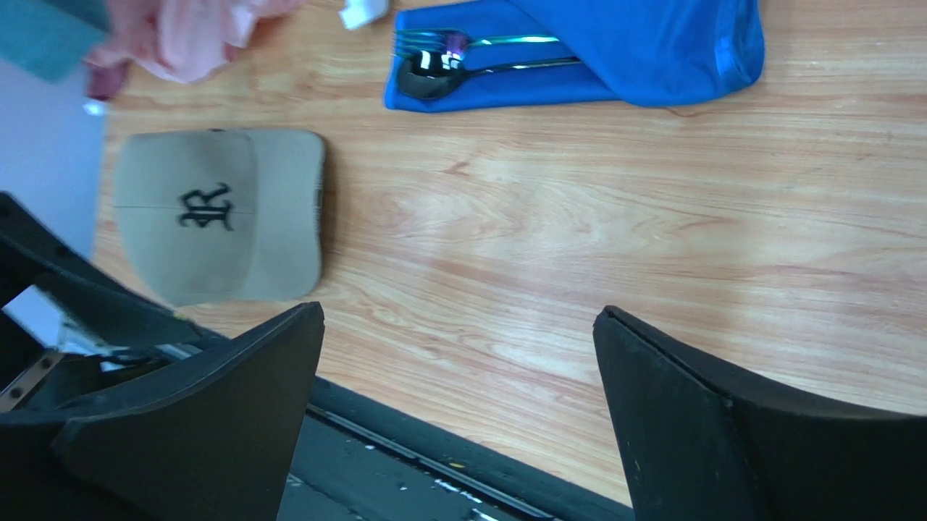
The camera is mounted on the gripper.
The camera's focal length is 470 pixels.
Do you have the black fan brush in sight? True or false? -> False.
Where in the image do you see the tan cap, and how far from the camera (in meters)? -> (218, 228), 0.420 m
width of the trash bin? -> Not in frame.
